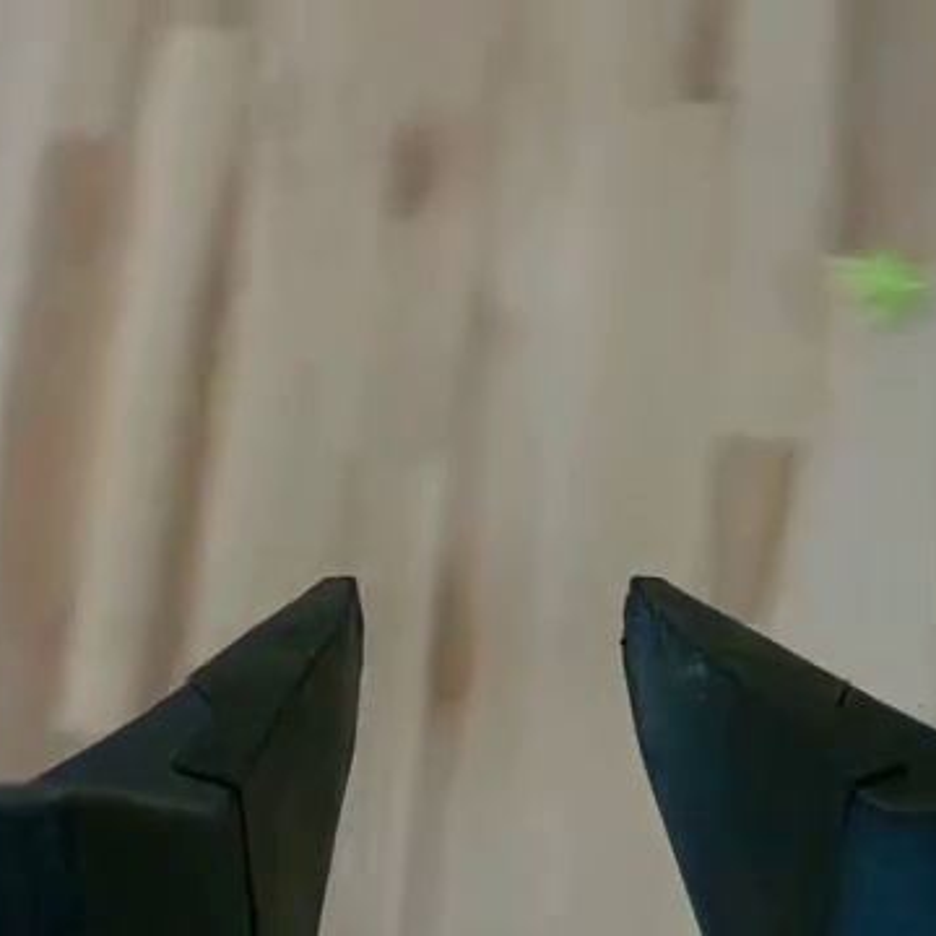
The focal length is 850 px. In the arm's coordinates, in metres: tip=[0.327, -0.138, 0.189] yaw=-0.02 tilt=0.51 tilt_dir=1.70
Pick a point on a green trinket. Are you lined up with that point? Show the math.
Green trinket: at (880, 287)
Spot straight below the gripper: (499, 613)
Offset right in the picture ≈ 0.140 m
Offset up in the picture ≈ 0.116 m
Picture right, in the arm's axes = (cos(yaw), sin(yaw)) = (cos(-0.02), sin(-0.02)) = (1.000, -0.020)
Picture up, in the arm's axes = (-sin(yaw), cos(yaw)) = (0.020, 1.000)
Move = offset right · picture right + offset up · picture up = 0.140 · (1.000, -0.020) + 0.116 · (0.020, 1.000) = (0.142, 0.113) m
New position = tip + move = (0.327, -0.138) + (0.142, 0.113) = (0.469, -0.025) m
Distance to move = √(0.142² + 0.113²) = 0.181 m
Lined up (within 0.02 m)? 0.181 ≥ 0.02, so no
